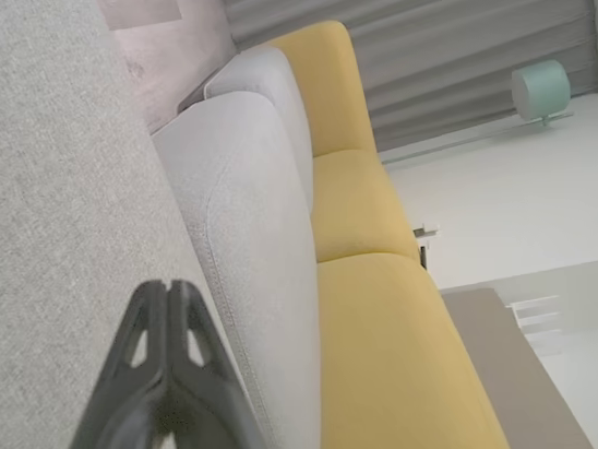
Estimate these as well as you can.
[request] Which one is more in the foreground, pixel (545, 216) or pixel (564, 40)?
[reply] Pixel (545, 216).
[request] How far off is pixel (583, 161) from whoever took this picture (m)?
[reply] 2.85 meters.
[request] nearer the camera? pixel (554, 49) or pixel (523, 378)
[reply] Pixel (523, 378).
